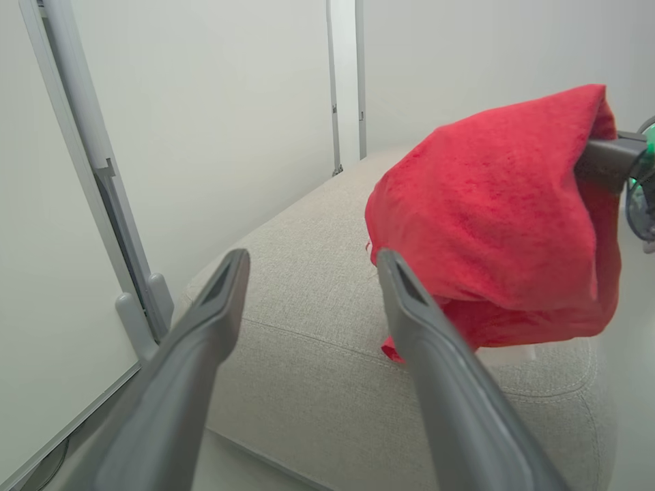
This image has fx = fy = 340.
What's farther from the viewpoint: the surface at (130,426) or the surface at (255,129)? the surface at (255,129)
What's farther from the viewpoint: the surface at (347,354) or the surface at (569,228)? the surface at (347,354)
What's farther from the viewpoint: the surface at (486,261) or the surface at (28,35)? the surface at (28,35)
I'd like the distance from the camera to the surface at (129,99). 24.5 inches
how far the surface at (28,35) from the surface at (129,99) 7.0 inches
